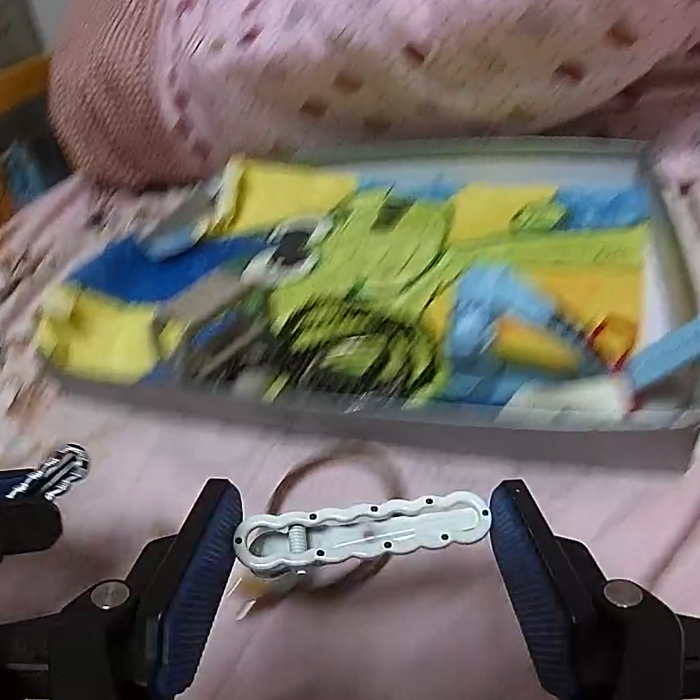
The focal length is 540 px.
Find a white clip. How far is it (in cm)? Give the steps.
Location: (270, 543)
Edge pixels: (359, 504), (366, 560)
Apparent size = √((366 - 359)² + (560 - 504)²) = 56 px
Actual size ≈ 1.2 cm
Distance from the camera = focal length × actual size / apparent size = 540 × 1.2 / 56 = 11.6 cm
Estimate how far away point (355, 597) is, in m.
0.165
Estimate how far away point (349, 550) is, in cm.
11.0
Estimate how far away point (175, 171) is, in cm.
49.5
